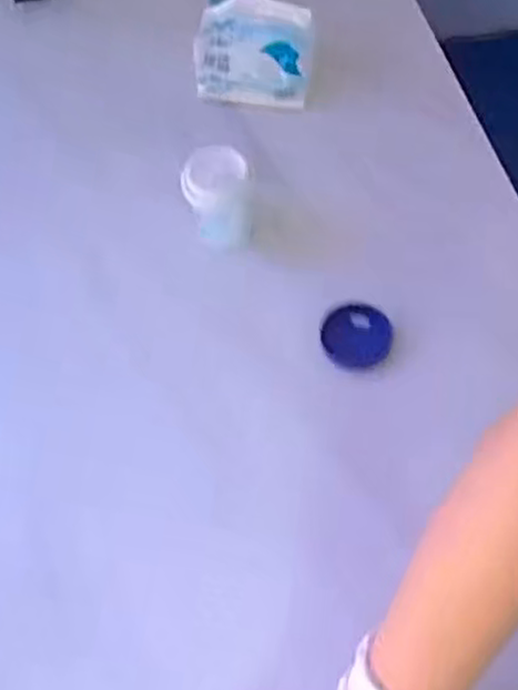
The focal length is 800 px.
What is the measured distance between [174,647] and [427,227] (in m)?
0.398

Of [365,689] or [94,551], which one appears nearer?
[365,689]

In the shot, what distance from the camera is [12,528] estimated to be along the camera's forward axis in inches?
23.08

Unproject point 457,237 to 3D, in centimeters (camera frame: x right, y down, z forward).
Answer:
(17.9, -9.7, 70.0)

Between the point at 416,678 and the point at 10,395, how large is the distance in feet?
1.172

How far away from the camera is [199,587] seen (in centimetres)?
56.9

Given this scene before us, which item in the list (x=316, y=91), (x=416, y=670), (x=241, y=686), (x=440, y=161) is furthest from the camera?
(x=316, y=91)

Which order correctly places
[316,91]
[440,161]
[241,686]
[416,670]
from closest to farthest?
[416,670], [241,686], [440,161], [316,91]

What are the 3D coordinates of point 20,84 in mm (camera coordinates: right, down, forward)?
(-250, -275, 838)

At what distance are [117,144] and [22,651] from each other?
1.437 ft

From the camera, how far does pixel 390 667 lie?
1.412 feet

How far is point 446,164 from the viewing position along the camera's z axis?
2.425ft

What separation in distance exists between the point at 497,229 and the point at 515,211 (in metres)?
0.028

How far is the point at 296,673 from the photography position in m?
0.545

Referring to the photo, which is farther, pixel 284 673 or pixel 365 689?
pixel 284 673

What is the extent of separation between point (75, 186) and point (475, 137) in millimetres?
384

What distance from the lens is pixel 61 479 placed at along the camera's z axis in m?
0.590

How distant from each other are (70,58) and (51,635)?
577 millimetres

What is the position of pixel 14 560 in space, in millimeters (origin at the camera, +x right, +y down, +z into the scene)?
(-165, 145, 578)

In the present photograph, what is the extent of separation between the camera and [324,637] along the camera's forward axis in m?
0.554

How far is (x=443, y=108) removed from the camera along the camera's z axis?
0.793 metres

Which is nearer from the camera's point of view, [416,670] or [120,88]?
[416,670]

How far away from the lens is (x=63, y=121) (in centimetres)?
79.2
